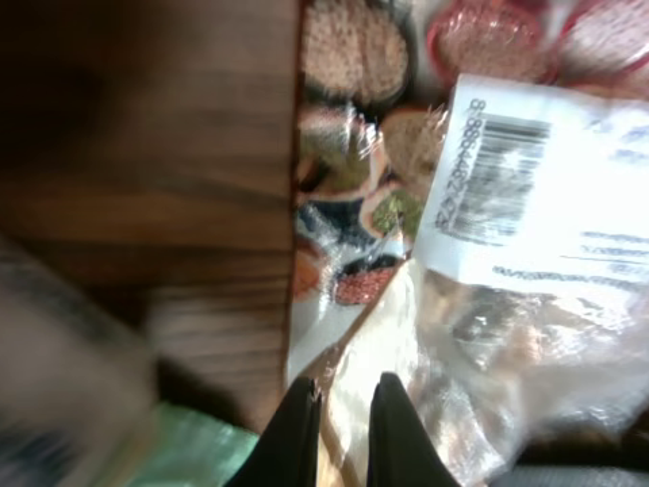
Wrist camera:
* **point [145, 118] depth estimate:** 3 in.
* **estimated depth of point [399, 111]:** 3 in.
* **camera depth of point [283, 425]:** 3 in.
* **range to point [188, 183]:** 3 in.
* **point [292, 196] distance from point [46, 334]:** 2 in.
